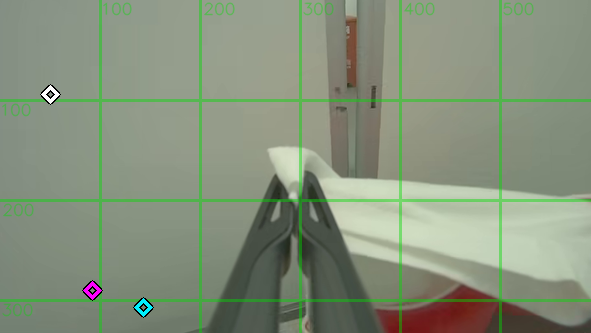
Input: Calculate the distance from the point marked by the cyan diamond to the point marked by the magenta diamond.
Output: 9cm
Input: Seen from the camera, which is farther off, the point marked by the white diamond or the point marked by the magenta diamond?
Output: The point marked by the magenta diamond
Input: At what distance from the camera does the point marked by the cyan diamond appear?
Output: 57cm
